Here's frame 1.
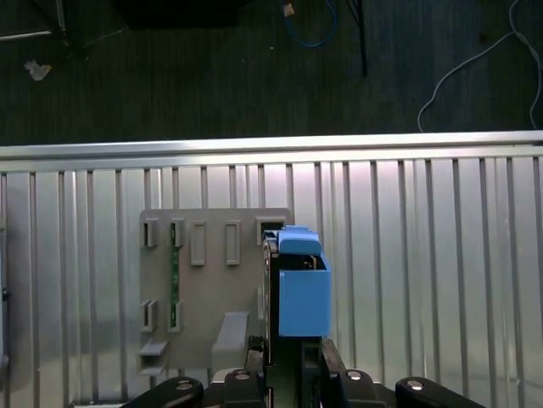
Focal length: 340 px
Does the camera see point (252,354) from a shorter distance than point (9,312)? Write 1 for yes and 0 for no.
1
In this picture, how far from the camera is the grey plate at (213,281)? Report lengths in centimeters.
about 45.3 cm
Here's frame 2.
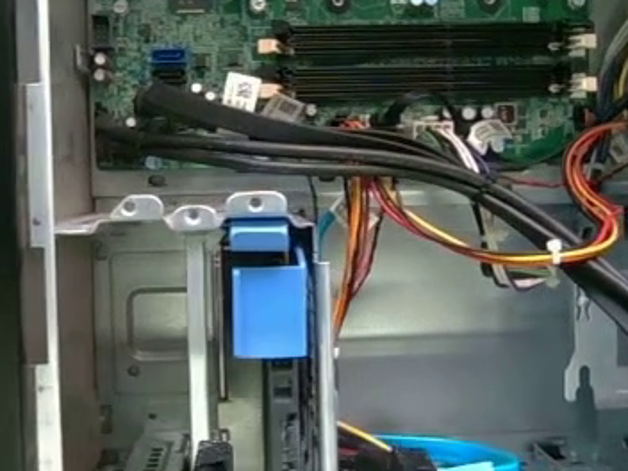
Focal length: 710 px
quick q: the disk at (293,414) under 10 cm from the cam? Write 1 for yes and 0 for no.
0
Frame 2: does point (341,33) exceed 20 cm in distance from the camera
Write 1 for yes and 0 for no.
1
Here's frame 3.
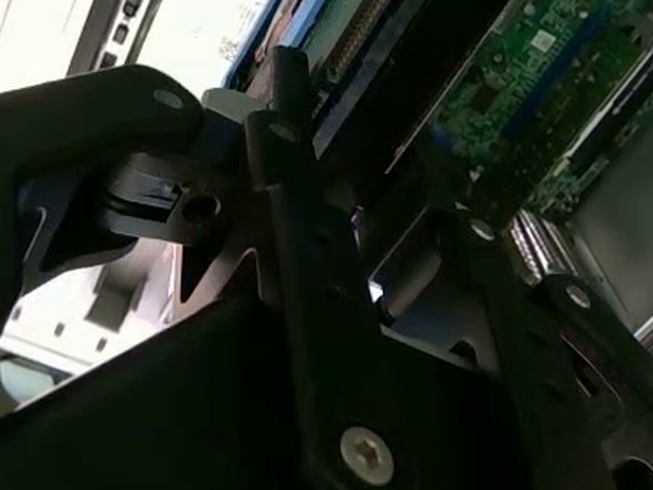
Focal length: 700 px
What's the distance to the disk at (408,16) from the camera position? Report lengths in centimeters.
about 13.2 cm
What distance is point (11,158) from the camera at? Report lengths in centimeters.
about 8.2 cm
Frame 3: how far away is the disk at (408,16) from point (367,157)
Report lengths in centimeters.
about 2.9 cm
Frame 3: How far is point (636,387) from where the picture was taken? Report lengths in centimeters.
about 10.8 cm
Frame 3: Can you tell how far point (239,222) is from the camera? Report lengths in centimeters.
about 10.2 cm
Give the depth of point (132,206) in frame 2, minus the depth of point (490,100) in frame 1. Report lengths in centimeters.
-112.1 cm
